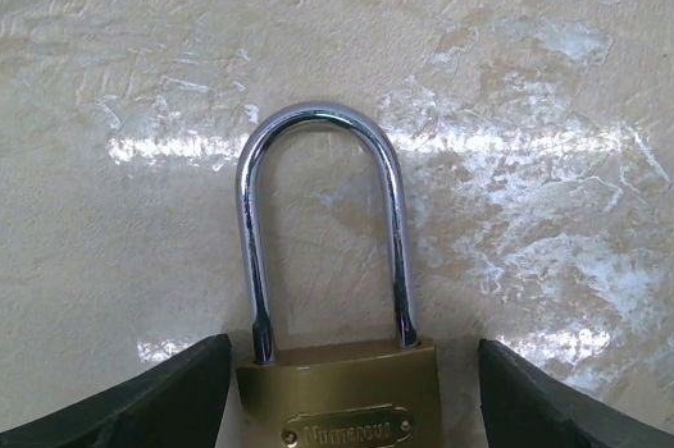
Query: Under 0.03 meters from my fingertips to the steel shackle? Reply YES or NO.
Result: NO
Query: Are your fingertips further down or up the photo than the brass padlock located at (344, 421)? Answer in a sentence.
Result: The fingertips are further up in the photo.
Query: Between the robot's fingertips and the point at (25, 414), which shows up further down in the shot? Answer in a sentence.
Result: The point at (25, 414) is further down in the shot.
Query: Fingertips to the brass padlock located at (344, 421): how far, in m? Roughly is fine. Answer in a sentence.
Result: The Euclidean distance from the gripper fingertips to the brass padlock is 0.02 meters.
